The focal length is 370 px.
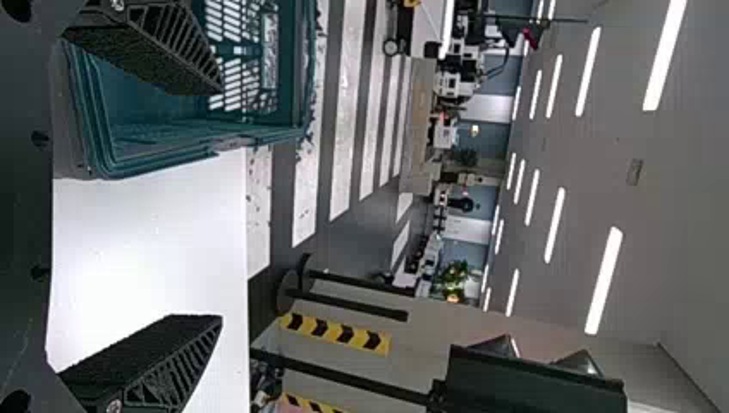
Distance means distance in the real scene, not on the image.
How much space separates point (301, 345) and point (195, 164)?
7.952 feet

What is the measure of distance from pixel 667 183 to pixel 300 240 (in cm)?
295.8

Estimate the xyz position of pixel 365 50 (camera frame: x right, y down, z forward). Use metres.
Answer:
(0.007, -1.503, 3.629)

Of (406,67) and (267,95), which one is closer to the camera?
(267,95)

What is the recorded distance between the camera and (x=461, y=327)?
9.077 feet

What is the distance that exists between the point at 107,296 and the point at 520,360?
1677 mm

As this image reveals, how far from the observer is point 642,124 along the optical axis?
3.544 meters

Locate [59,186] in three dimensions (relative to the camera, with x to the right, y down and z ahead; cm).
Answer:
(-28.6, -1.7, 34.6)

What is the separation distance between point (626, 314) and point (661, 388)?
1.141 meters

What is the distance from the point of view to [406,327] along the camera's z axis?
270.5 centimetres

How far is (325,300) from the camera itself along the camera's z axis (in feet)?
8.301

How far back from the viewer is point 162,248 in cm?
48.1

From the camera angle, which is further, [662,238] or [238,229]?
[662,238]

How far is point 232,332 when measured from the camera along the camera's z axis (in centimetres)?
67.5

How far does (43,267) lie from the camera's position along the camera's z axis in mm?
128

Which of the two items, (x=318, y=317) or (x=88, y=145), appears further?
(x=318, y=317)

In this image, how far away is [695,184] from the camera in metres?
2.608

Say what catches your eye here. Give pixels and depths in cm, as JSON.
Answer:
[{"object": "crate", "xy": [164, 148], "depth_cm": 27.0}]
